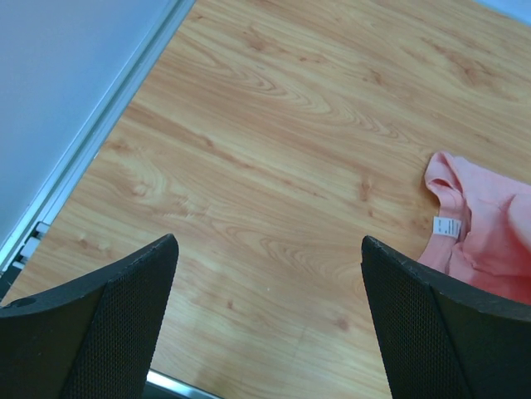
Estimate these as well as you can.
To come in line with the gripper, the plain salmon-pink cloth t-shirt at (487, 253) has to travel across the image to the left.
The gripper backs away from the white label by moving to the left.
